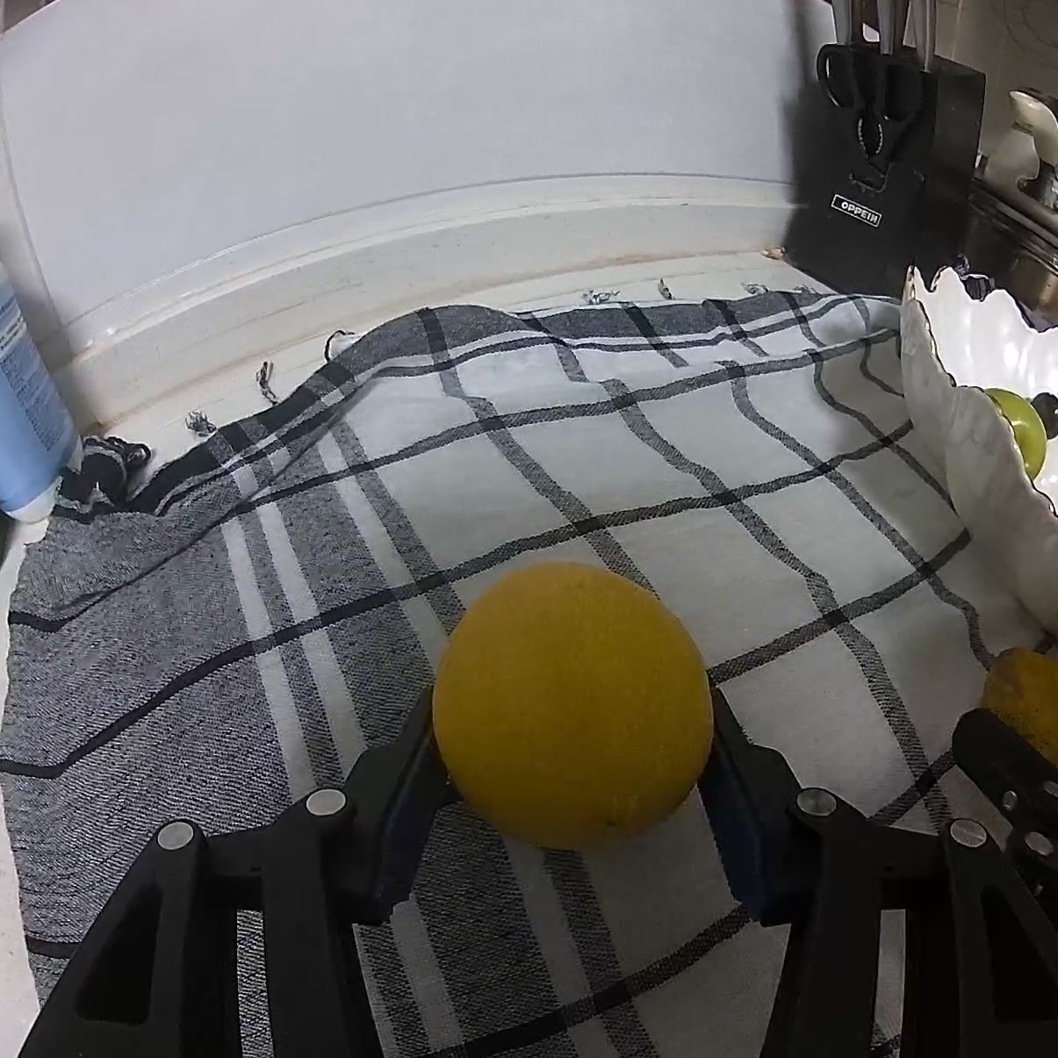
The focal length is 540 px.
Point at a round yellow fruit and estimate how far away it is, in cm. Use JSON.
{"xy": [573, 703], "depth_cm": 8.0}
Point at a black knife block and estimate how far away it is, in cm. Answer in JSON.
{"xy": [861, 224], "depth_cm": 29.8}
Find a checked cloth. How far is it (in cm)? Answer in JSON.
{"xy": [217, 636], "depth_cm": 14.3}
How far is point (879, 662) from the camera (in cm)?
15.1
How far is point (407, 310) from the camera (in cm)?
27.3
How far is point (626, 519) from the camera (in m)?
0.181
